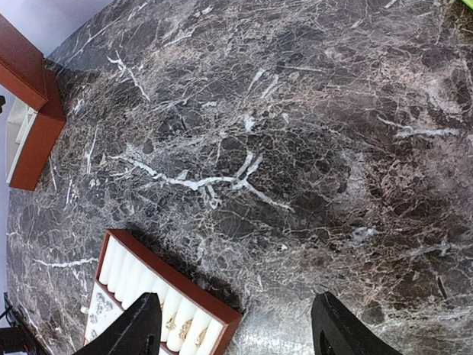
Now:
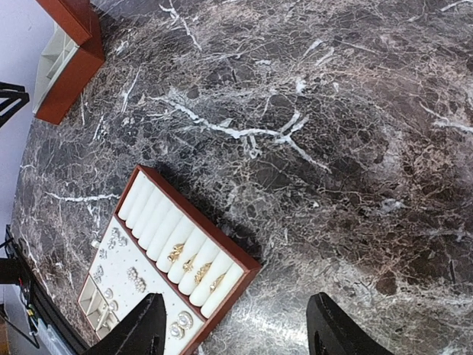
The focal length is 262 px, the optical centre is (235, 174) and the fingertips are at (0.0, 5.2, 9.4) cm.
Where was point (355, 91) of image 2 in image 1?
[307, 119]
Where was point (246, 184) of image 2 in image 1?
[212, 236]
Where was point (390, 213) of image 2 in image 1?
[364, 242]
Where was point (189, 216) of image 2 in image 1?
[162, 276]
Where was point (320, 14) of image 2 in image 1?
[259, 41]
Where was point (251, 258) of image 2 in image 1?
[230, 309]
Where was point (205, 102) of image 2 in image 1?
[160, 156]
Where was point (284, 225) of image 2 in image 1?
[256, 272]
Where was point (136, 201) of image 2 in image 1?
[113, 266]
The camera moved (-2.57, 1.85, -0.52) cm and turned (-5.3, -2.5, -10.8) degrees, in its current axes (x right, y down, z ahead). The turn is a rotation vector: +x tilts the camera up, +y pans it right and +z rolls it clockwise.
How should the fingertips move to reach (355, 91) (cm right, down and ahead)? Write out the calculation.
Same point in image 1: (307, 119)
Lens distortion: too large to triangulate
Depth ≈ 18.4 cm
Right of the camera ≈ 9.5 cm
Down from the camera ≈ -6.5 cm
Offset = (right, down, depth) - fingertips = (9.5, -6.5, 18.4) - (0.0, 5.2, 9.4) = (9.5, -11.7, 9.0) cm
Would the fingertips close on that exact spot? no
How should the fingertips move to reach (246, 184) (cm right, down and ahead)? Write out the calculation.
Same point in image 1: (212, 236)
Lens distortion: small
With the camera's turn undone = (212, 236) rotated by (5.3, 2.5, 10.8) degrees = (215, 207)
Disparity in x = 215 - 246 = -31 px
Pixels from centre = 215 - 235 = -20 px
Depth = (focal length × move right - pixels from centre × move ahead) / disparity = (262 × (-2.57) - (-20) × (-0.52)) / (-31) = (-673.34 - 10.4) / (-31) = -683.74 / (-31) = 22.1 cm
Right of the camera = (x - centre x) × depth / focal length = (246 - 235) × 22.1 / 262 = 0.9 cm
Down from the camera = (y - centre y) × depth / focal length = (184 - 174) × 22.1 / 262 = 0.8 cm
Offset = (right, down, depth) - fingertips = (0.9, 0.8, 22.1) - (0.0, 5.2, 9.4) = (0.9, -4.4, 12.7) cm
Would the fingertips close on that exact spot? no
